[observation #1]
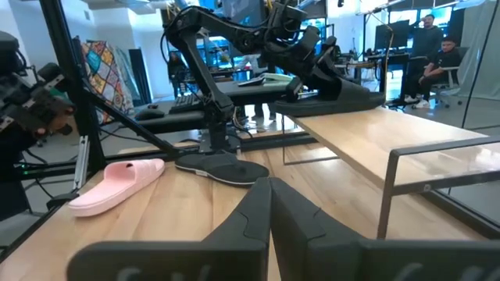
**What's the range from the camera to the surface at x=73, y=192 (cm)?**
That's 60.7 cm.

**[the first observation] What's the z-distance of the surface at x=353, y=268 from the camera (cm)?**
Depth: 4.0 cm.

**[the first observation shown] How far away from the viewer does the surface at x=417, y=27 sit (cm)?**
It's 348.8 cm away.

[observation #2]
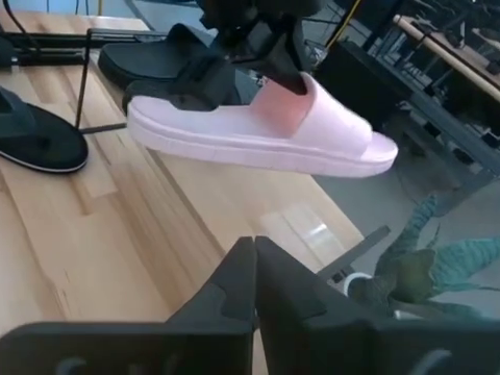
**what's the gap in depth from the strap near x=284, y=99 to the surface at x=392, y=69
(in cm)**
211.5 cm farther.

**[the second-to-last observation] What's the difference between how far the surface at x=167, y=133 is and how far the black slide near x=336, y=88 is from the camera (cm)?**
Depth difference is 50.0 cm.

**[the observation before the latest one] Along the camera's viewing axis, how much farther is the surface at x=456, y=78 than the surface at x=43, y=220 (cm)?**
Roughly 302.9 cm.

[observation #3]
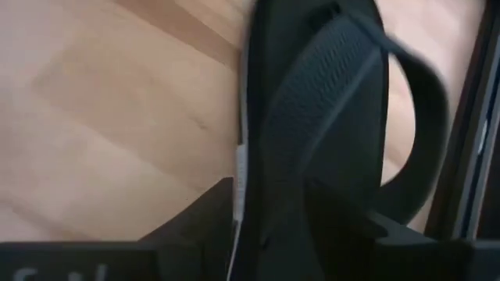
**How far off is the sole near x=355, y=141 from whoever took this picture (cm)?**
14.6 cm.

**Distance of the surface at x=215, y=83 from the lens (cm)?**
It's 16.6 cm away.

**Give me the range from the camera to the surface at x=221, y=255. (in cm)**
About 7.7 cm.

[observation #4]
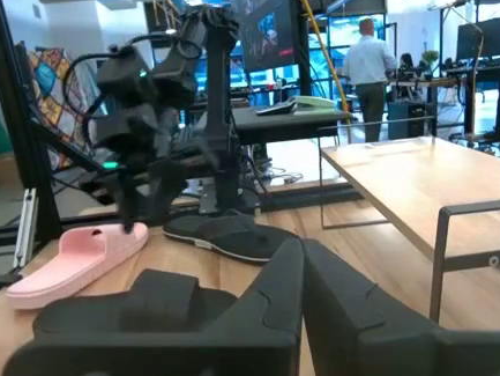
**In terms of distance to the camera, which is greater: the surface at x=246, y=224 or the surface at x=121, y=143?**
The surface at x=246, y=224 is further away.

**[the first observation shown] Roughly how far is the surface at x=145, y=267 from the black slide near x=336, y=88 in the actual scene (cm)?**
roughly 56.6 cm

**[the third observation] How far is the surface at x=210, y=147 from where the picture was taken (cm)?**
Roughly 15.9 cm.

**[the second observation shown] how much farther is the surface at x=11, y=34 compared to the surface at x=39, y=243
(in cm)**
Approximately 17.6 cm.

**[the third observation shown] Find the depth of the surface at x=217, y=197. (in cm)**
About 8.2 cm.

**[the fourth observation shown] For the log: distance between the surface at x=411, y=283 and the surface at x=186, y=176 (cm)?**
The distance is about 32.1 cm.

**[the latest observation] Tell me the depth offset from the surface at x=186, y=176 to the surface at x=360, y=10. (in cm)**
by 385.7 cm

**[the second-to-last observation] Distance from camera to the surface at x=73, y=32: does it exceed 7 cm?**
yes

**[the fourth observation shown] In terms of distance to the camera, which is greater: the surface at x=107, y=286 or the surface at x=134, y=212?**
the surface at x=107, y=286

